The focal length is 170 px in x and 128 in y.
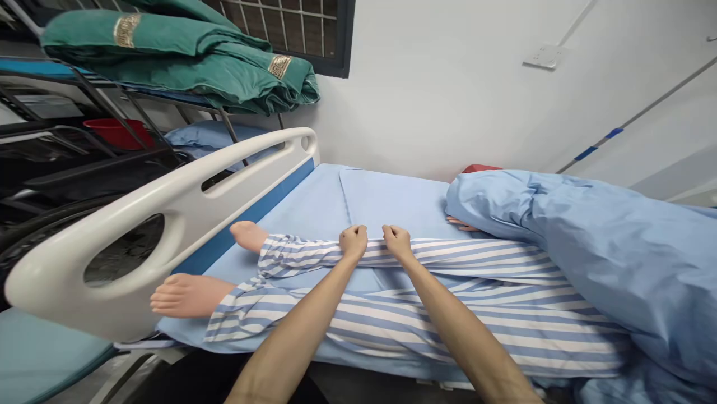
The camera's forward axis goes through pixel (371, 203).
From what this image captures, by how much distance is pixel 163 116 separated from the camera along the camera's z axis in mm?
1263

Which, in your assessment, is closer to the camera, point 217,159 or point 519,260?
point 217,159

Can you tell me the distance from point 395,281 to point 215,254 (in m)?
0.47

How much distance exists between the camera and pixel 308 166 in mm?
827

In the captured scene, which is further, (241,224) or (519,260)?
(519,260)

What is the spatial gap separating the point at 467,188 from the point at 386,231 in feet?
1.33

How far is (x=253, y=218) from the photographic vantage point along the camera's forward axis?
1.767 feet

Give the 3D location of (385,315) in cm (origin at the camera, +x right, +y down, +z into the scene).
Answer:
(2.6, 27.9, 32.7)

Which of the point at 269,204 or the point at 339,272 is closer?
the point at 339,272

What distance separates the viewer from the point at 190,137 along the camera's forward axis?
1.07m

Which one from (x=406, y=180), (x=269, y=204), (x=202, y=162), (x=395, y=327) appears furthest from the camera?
(x=406, y=180)

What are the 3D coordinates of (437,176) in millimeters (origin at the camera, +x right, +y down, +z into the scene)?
(530, -281, 1404)

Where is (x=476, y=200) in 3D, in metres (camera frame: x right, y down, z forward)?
(0.354, -0.009, 0.589)

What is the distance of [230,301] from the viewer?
11.87 inches

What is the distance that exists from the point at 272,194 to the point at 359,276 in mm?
448

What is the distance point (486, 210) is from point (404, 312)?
45.1 cm

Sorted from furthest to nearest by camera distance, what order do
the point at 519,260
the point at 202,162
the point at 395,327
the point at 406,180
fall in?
the point at 406,180 → the point at 519,260 → the point at 202,162 → the point at 395,327

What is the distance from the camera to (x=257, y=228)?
399 millimetres

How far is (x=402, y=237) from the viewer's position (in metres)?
0.40

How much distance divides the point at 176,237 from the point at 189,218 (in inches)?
1.95

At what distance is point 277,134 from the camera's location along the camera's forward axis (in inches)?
21.87

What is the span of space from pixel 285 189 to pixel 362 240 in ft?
1.49

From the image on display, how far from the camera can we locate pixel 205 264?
41.5 centimetres
